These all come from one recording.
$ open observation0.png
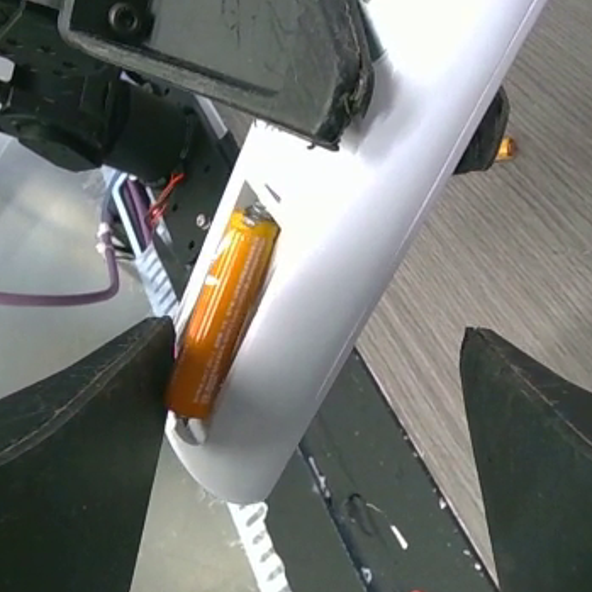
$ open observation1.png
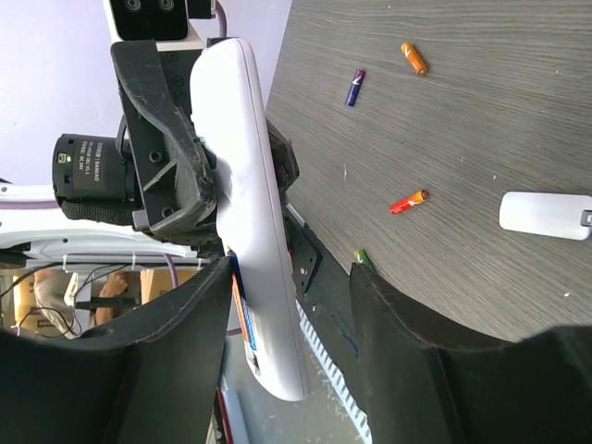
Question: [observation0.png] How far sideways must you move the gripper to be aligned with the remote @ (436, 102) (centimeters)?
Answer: 1.9 right

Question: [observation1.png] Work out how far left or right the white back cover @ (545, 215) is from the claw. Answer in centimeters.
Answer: 16.3 right

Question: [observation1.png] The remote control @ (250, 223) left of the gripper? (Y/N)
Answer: Y

